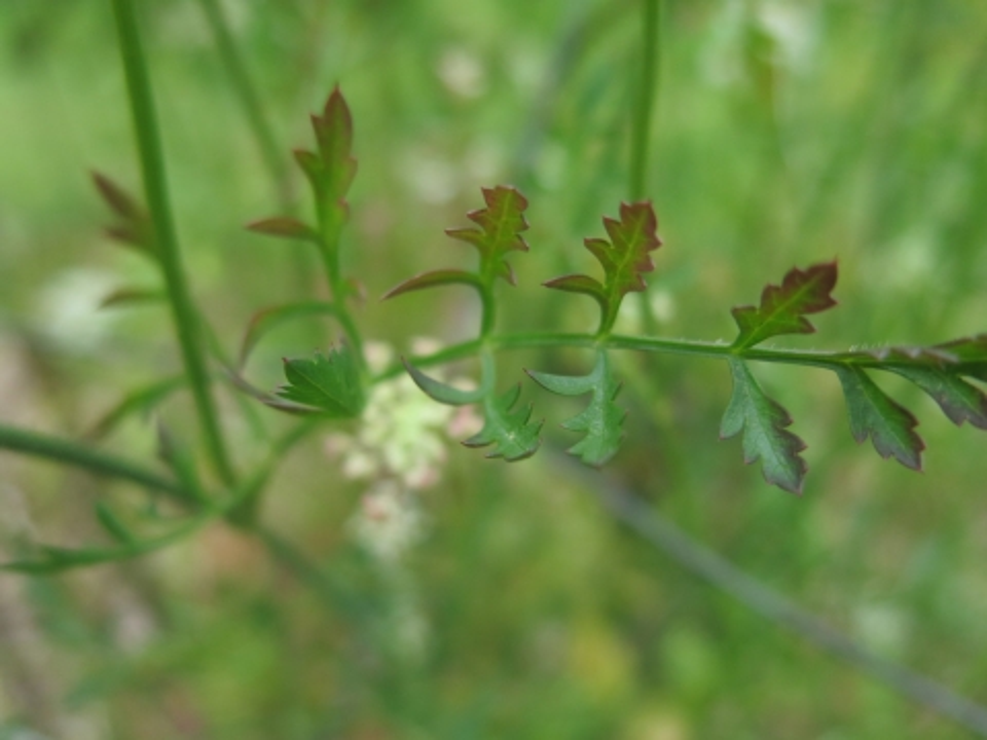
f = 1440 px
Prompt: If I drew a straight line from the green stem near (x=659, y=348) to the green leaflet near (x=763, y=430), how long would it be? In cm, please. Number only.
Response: 0.8

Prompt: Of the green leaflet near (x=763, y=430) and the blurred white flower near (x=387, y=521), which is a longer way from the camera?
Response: blurred white flower

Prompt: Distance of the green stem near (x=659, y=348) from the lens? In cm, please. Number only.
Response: 8.3

